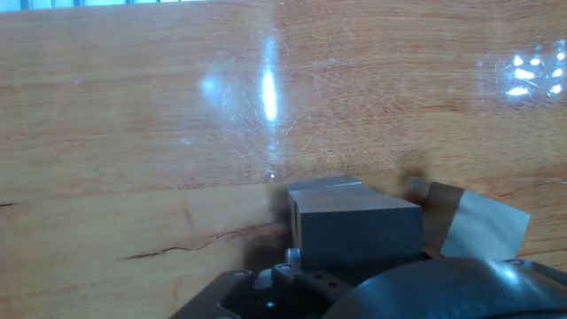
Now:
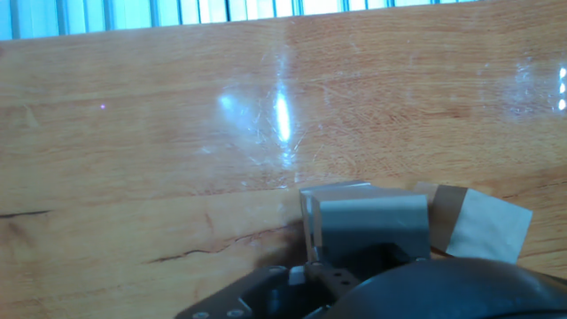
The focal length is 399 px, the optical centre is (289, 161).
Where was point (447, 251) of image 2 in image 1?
[441, 252]
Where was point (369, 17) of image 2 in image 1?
out of view
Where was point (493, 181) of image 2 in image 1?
[489, 178]
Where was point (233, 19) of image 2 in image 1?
out of view
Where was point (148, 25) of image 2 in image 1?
[122, 1]
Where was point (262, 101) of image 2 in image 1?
[247, 89]
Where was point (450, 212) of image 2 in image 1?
[444, 213]
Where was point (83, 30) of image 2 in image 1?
[49, 5]
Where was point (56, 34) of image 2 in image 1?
[18, 8]
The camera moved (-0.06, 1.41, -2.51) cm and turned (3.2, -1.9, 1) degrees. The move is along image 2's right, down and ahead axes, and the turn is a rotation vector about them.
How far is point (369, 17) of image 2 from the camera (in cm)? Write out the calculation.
In image 1: out of view, so can't triangulate
Depth ≈ 39.2 cm
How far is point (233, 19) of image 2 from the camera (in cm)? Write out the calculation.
In image 1: out of view, so can't triangulate
Depth ≈ 39.2 cm
